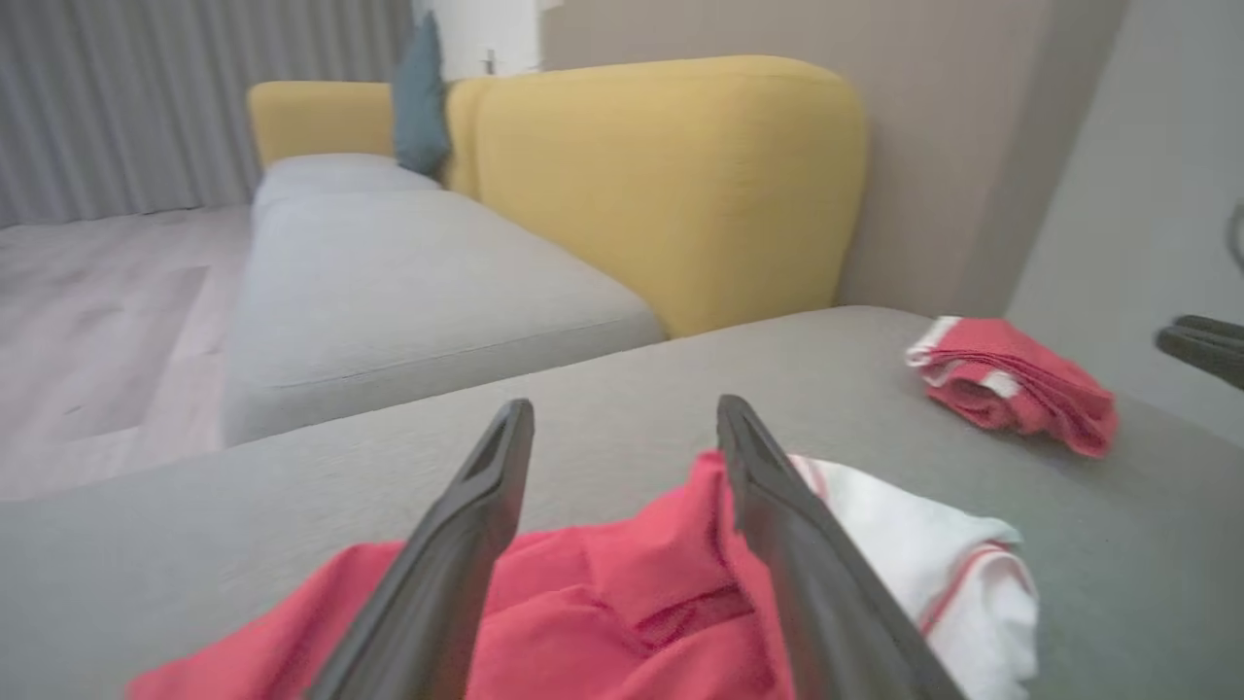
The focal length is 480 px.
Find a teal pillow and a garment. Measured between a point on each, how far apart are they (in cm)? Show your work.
Teal pillow: pixel (421, 132), depth ≈ 160.2 cm
Garment: pixel (995, 375), depth ≈ 36.0 cm
Difference across the image ≈ 127.3 cm
Depth difference = 160.2 - 36.0 = 124.2 cm
Straight-line distance = sqrt(difference across the image^2 + depth difference^2) = sqrt(127.3^2 + 124.2^2) = 177.9 cm
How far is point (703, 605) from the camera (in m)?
0.198
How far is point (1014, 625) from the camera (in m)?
0.178
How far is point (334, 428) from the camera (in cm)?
36.3
